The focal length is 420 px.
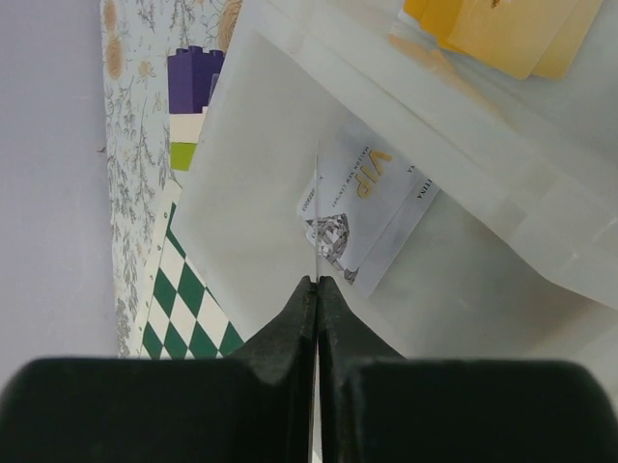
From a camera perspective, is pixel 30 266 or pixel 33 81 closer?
pixel 33 81

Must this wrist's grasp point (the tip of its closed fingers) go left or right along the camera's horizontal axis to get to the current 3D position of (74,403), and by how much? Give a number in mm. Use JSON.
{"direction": "left", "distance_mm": 22}

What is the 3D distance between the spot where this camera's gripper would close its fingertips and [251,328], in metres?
0.04

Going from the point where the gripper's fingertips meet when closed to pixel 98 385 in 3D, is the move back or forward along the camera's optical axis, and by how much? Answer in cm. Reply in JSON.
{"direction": "back", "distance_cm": 11.6}

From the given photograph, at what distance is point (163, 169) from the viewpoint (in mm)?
375

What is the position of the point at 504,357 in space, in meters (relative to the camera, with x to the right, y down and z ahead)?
(0.085, 0.055, 0.177)

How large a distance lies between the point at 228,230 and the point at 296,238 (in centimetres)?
4.2

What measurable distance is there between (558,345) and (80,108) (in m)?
0.47

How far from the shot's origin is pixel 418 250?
7.89 inches

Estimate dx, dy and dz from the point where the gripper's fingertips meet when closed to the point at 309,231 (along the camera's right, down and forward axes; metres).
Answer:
(-0.003, -0.020, 0.086)

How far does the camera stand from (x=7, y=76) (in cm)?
39.3

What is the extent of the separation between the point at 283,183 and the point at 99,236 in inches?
13.71

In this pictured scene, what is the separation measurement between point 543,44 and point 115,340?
1.743ft

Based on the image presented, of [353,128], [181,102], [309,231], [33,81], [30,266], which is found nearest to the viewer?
[353,128]

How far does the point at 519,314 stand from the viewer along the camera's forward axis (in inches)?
6.74

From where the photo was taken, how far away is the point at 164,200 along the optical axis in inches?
14.90

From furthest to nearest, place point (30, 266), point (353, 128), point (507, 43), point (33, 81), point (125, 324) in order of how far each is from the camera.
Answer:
point (125, 324), point (30, 266), point (33, 81), point (353, 128), point (507, 43)

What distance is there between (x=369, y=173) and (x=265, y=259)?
0.07 metres

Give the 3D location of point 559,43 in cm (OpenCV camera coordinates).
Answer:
(9.0, -6.7, 14.6)

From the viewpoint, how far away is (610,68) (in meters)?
0.14

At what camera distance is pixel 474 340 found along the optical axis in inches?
7.32

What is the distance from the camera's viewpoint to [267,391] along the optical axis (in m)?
0.04

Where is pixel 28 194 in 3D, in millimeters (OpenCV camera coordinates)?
(-281, -37, 424)

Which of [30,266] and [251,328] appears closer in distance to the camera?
[251,328]

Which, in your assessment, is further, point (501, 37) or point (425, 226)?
point (425, 226)

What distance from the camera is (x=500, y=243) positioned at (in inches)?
6.83

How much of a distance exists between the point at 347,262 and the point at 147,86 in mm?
269
